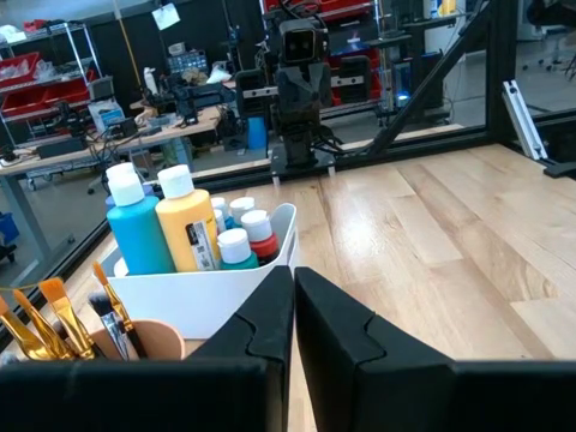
Can you see whether point (x=29, y=225) or point (x=445, y=27) is farther from the camera? I think point (x=445, y=27).
What's the camera depth reading for point (x=323, y=149)? Depth: 2.6 ft.
does point (x=40, y=185) sit closer to the lens than point (x=555, y=305) does
Yes or no? No
